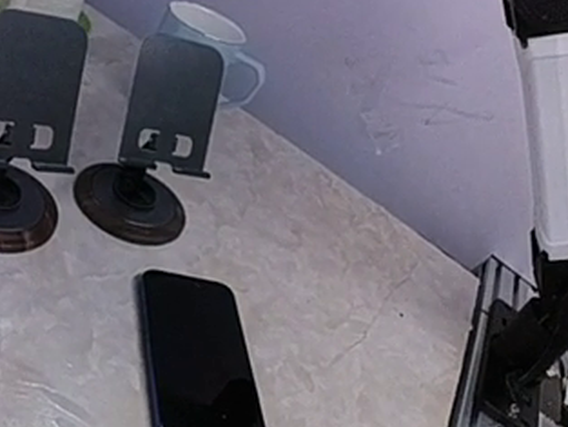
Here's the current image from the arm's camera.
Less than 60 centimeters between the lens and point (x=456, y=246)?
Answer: no
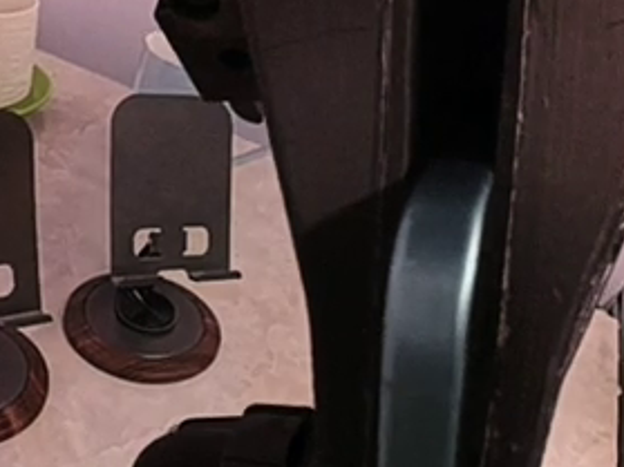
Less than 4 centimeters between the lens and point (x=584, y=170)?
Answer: no
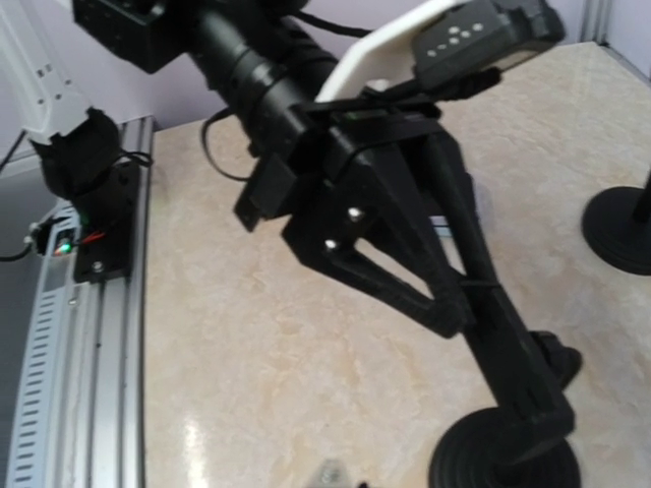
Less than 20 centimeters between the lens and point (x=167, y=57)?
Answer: no
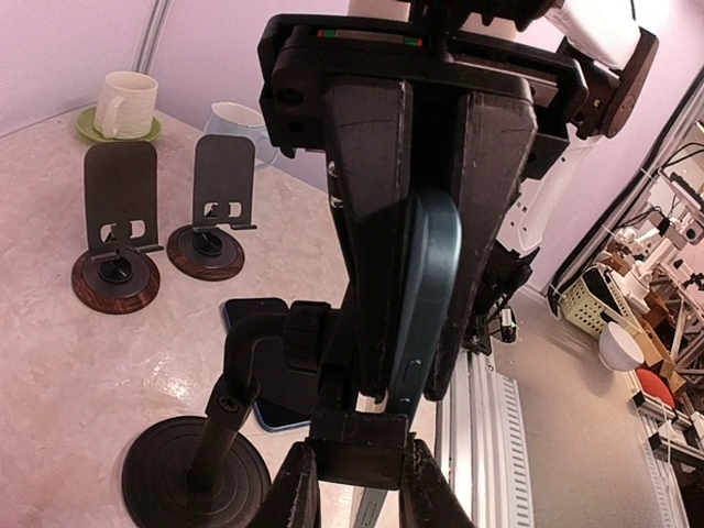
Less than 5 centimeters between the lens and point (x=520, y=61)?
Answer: no
